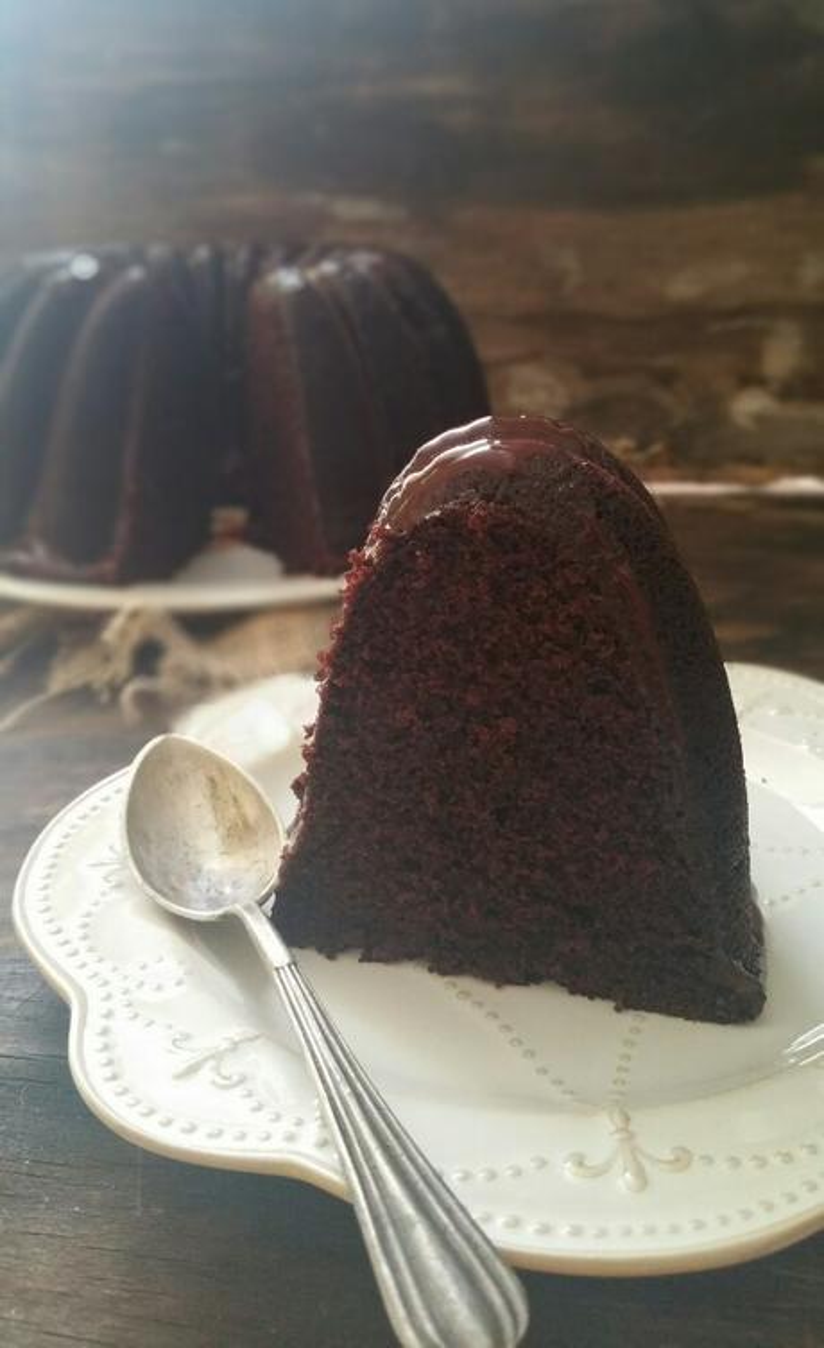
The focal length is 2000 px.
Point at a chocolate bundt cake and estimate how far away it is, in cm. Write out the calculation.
Position in the image: (529, 741)
Endpoints: (464, 429), (577, 988)
Span in pixels = √((577 - 464)² + (988 - 429)²) = 570 px
True span ≈ 8.6 cm
Distance = focal length × true span / span in pixels = 2000 × 8.6 / 570 = 30.2 cm
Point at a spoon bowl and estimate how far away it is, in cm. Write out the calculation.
Position in the image: (199, 830)
Endpoints: (153, 741), (239, 907)
Span in pixels = √((239 - 153)² + (907 - 741)²) = 187 px
True span ≈ 3.1 cm
Distance = focal length × true span / span in pixels = 2000 × 3.1 / 187 = 33.2 cm
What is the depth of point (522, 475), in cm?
29.3
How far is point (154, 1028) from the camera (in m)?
0.281
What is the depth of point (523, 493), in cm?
29.2
